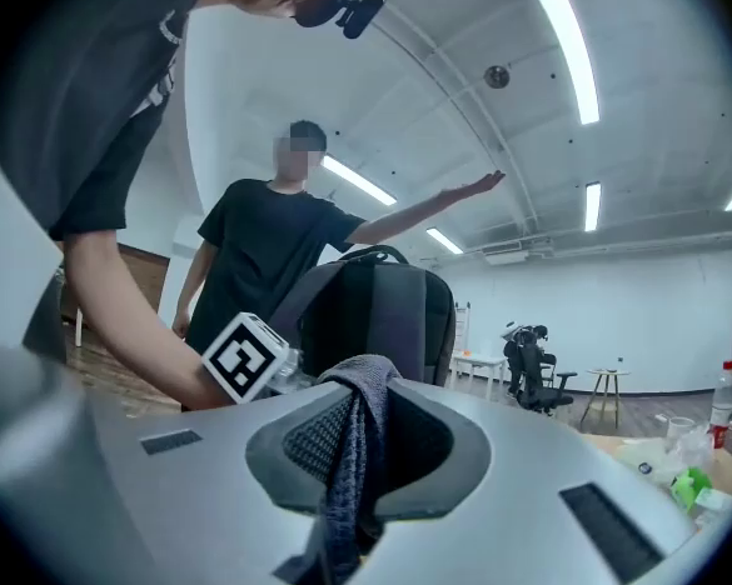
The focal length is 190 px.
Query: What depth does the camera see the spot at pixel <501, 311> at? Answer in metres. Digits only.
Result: 3.87
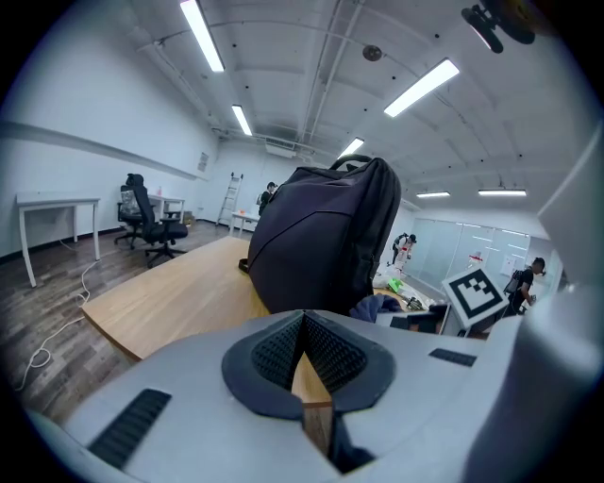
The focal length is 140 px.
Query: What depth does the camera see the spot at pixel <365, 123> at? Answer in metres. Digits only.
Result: 2.73
